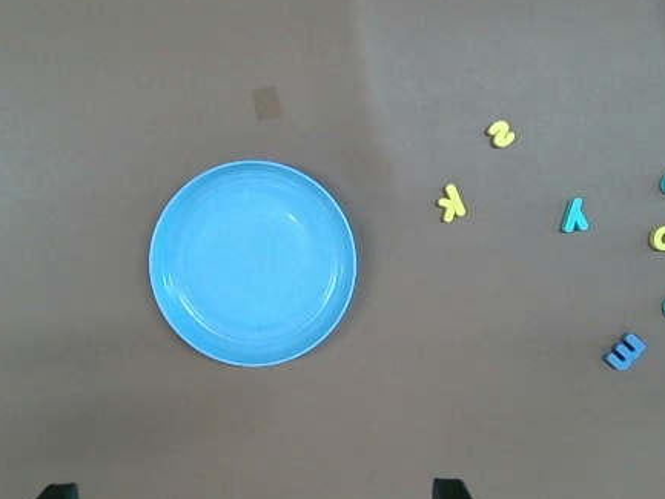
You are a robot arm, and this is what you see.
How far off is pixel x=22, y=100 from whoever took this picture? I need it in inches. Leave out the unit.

22.1

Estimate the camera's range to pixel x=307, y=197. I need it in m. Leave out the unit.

0.578

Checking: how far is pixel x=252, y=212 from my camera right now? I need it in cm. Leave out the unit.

58.1

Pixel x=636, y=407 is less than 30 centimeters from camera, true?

no

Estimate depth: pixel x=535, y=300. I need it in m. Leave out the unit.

0.614

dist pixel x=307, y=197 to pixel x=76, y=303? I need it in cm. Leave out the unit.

25.4

